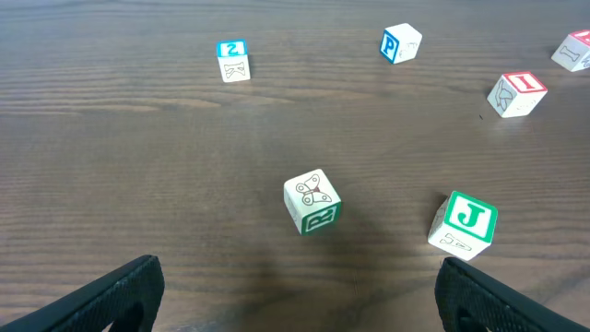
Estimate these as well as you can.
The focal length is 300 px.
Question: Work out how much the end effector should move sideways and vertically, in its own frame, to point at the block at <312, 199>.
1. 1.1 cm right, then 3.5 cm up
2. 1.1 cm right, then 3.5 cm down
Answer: 2

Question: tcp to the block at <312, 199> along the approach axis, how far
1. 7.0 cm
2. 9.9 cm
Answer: 2

